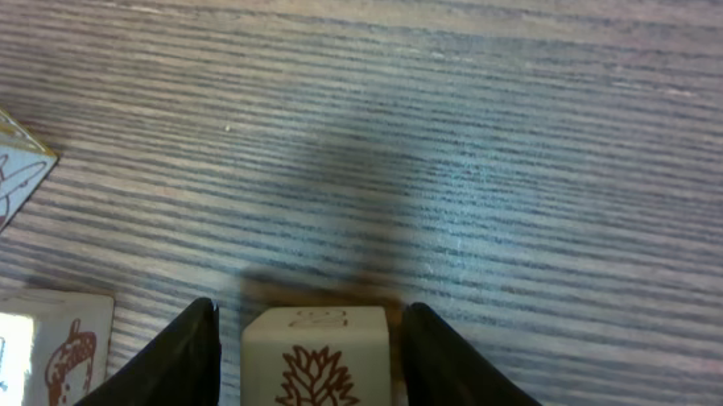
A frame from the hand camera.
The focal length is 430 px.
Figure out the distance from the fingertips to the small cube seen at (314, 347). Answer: 0.011 metres
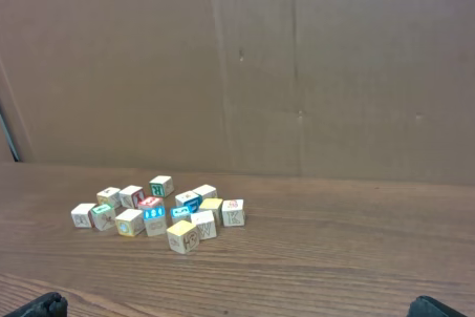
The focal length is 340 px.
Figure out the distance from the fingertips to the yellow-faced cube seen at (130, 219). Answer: 0.441 metres
